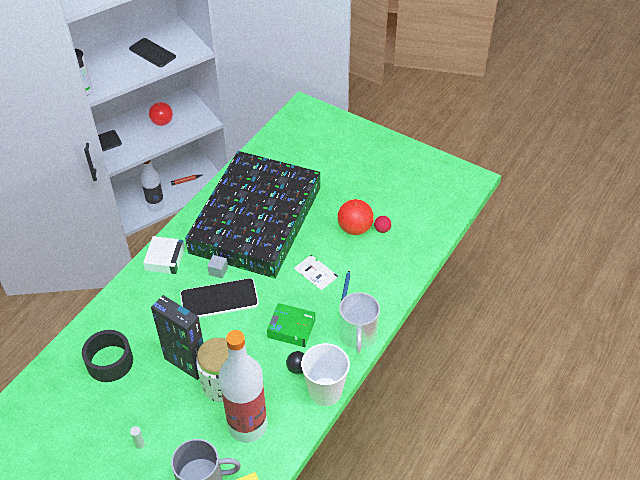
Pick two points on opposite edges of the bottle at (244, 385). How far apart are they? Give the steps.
True span ~ 7.1 cm
Edges: (221, 389), (262, 383)
Apparent span = sqrt((262 - 221)**2 + (389 - 383)**2) = 41 px
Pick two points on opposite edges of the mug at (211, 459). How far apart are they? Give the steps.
True span ~ 11.5 cm
Edges: (171, 459), (235, 459)
Apparent span = 235 - 171 = 64 px
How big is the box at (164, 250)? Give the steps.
True span ~ 8.0 cm
Edges: (161, 272), (166, 238)
Apparent span = sqrt((166 - 161)**2 + (272 - 238)**2) = 34 px
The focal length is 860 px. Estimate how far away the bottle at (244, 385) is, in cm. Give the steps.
Distance = focal length * true span / apparent span = 860 * 7.1 / 41 = 148.9 cm
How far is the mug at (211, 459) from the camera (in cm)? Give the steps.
Distance = focal length * true span / apparent span = 860 * 11.5 / 64 = 154.5 cm
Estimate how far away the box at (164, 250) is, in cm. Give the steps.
Distance = focal length * true span / apparent span = 860 * 8.0 / 34 = 202.4 cm
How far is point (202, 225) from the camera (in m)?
1.905
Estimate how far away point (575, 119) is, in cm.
324.6
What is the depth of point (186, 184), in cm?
301.7
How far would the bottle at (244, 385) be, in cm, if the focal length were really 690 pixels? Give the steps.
Distance = focal length * true span / apparent span = 690 * 7.1 / 41 = 119.5 cm
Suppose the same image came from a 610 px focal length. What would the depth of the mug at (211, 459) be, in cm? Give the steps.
Distance = focal length * true span / apparent span = 610 * 11.5 / 64 = 109.6 cm
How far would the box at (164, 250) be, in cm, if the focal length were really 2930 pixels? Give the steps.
Distance = focal length * true span / apparent span = 2930 * 8.0 / 34 = 689.4 cm
